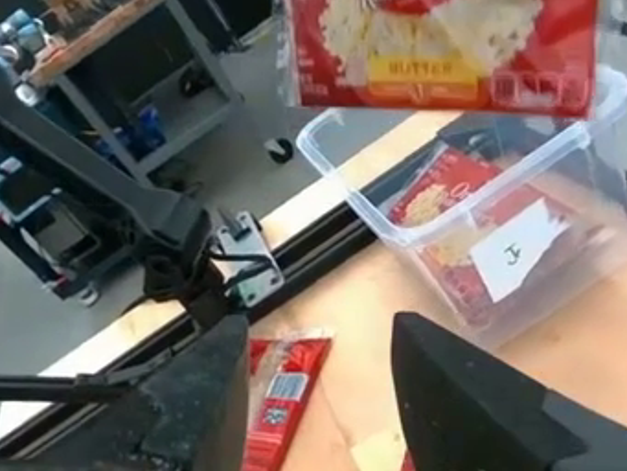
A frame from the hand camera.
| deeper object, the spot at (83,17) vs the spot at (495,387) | the spot at (83,17) |
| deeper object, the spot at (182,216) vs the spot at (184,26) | the spot at (184,26) |
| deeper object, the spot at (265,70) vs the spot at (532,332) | the spot at (265,70) |
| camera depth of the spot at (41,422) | 67.1 cm |
